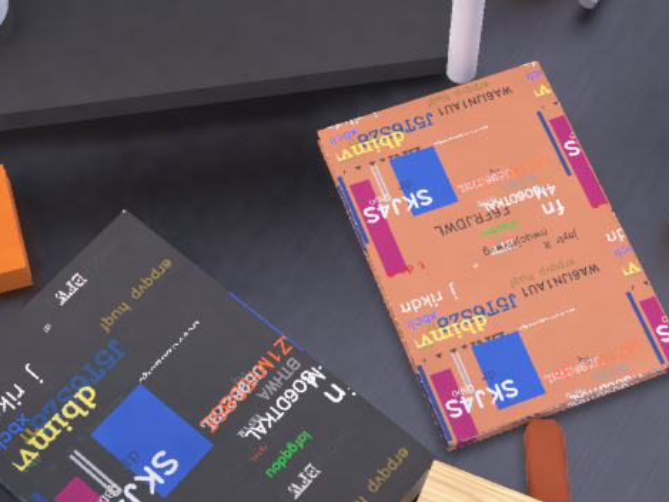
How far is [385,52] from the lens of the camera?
0.821 m

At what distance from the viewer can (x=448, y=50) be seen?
816 millimetres

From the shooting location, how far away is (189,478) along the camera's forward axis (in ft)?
2.300

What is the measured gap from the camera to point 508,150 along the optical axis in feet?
2.627

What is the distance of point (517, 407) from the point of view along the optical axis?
741mm

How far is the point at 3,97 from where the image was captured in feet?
2.662

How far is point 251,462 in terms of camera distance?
704 millimetres

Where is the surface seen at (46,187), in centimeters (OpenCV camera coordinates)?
(-14.4, -3.2, 80.6)

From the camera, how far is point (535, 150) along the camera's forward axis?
80.1 centimetres

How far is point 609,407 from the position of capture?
75.1 cm
